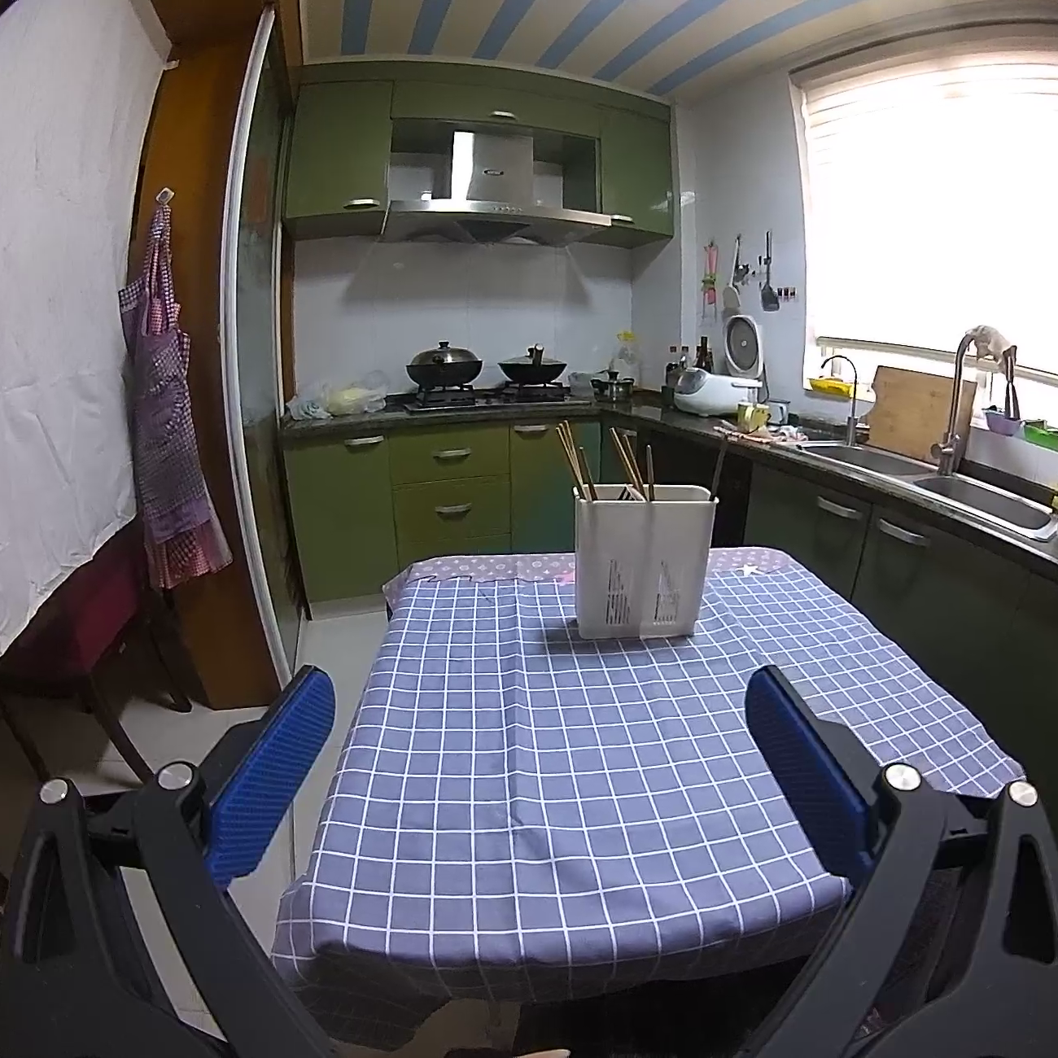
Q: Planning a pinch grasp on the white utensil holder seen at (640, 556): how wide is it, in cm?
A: Around 14.1 cm
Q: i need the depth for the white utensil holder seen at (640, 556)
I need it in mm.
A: Around 505 mm
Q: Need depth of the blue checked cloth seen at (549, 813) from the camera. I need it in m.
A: Around 0.319 m
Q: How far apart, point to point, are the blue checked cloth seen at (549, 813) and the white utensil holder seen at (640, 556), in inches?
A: Around 10.8 in
